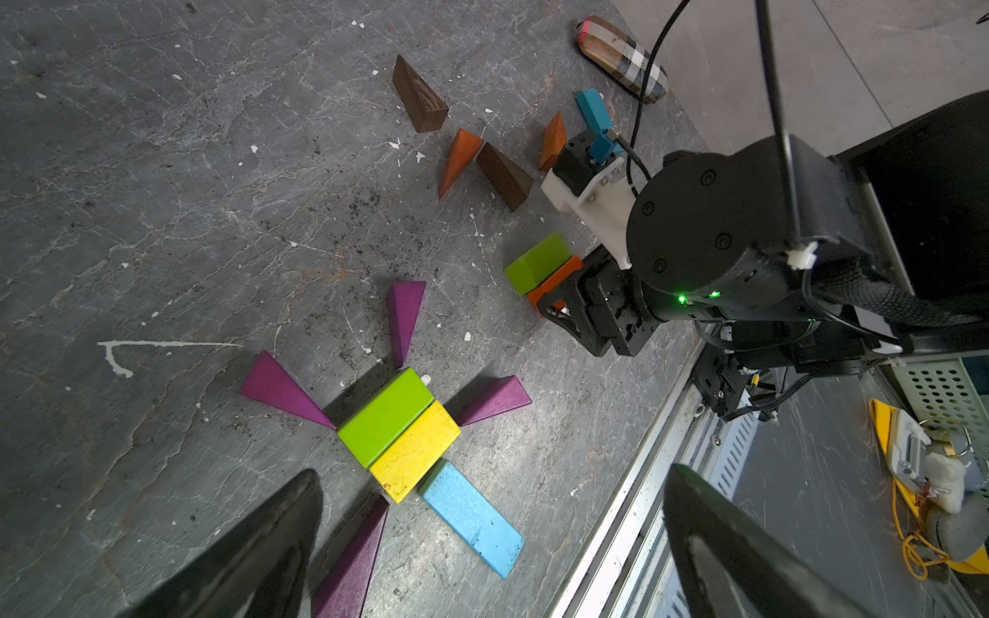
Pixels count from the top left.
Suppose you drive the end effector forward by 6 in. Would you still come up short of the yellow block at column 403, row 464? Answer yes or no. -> no
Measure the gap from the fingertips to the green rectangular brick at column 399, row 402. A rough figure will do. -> From the end effector fingertips to the green rectangular brick at column 399, row 402 it is 6 in.
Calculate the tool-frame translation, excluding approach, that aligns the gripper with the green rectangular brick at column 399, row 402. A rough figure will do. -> The in-plane displacement from the gripper axis to the green rectangular brick at column 399, row 402 amounts to 2 in left and 3 in down.
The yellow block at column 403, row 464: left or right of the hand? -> Aligning the TCP with the yellow block at column 403, row 464 requires a shift to the left.
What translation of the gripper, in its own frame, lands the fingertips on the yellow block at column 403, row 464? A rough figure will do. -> Measured from the fingertips in the gripper's own frame, the yellow block at column 403, row 464 lies 2 in left, 4 in down and 4 in forward.
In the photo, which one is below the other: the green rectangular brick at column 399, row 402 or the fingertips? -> In the photo, the fingertips are below the green rectangular brick at column 399, row 402.
